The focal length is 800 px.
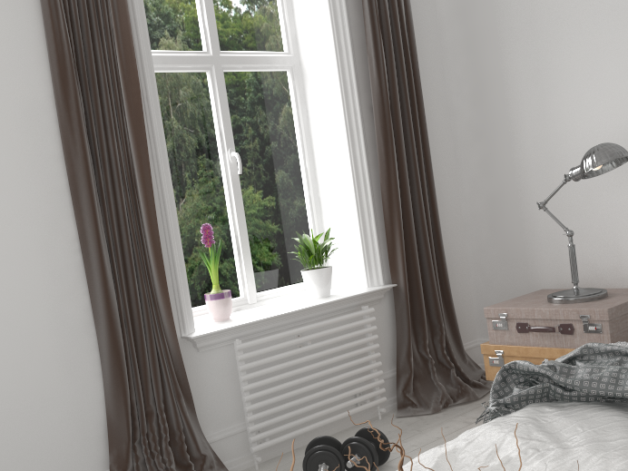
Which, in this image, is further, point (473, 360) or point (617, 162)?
point (473, 360)

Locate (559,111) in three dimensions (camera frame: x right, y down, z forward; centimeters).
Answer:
(128, -65, 429)

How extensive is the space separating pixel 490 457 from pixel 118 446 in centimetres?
175

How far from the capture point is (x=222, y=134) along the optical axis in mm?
4145

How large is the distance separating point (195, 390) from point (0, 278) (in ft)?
3.29

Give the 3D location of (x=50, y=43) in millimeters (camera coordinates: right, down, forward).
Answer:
(-1034, -753, 3174)

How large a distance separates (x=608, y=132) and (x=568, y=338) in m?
1.15

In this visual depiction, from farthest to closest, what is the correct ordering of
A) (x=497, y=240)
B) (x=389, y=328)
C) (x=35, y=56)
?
(x=497, y=240) → (x=389, y=328) → (x=35, y=56)

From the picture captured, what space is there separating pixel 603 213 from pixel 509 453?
247 centimetres

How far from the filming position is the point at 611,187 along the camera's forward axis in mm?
4131

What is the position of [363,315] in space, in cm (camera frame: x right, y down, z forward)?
(25, 41, 412)

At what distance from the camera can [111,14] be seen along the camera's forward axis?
3353mm

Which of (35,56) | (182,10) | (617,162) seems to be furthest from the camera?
(182,10)

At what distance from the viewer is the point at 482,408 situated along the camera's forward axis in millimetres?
4136

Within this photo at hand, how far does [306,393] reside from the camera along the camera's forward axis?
3978 millimetres

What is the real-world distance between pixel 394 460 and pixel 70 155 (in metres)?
1.89

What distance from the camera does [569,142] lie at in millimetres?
4271

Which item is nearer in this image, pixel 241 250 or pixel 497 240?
pixel 241 250

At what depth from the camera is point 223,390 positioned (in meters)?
3.65

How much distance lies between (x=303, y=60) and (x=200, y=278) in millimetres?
1359

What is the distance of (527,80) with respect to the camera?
441cm

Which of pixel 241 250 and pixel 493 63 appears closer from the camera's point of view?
pixel 241 250

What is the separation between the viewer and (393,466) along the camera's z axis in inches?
136
